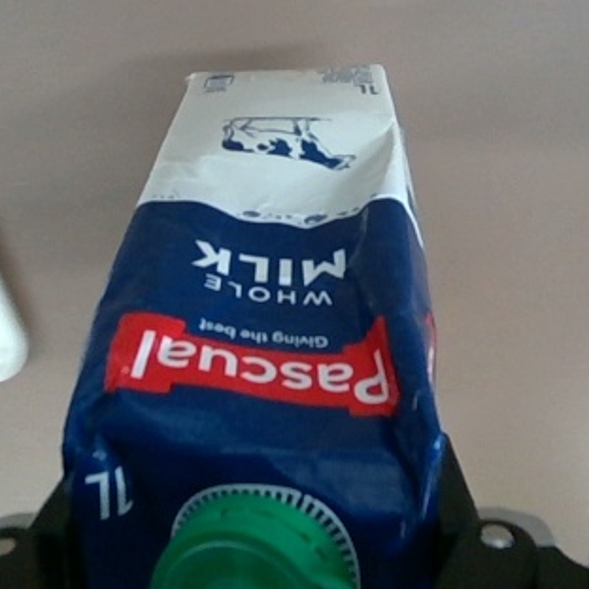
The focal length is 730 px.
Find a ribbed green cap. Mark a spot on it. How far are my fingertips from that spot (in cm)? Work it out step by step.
Where the fingertips would meet: at (267, 461), depth ≈ 16.4 cm
Ribbed green cap: at (250, 574), depth ≈ 10.8 cm
Forward = object depth - fingertip depth = 10.8 - 16.4 = -5.6 cm
Right of the fingertips ≈ 0.1 cm
Down from the fingertips ≈ -0.3 cm
Straight-line distance = √(forward² + right² + down²) = √((-5.6)² + 0.1² + (-0.3)²) = 5.6 cm
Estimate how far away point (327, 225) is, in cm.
18.1
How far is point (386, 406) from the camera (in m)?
0.126
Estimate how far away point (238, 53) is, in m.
0.392
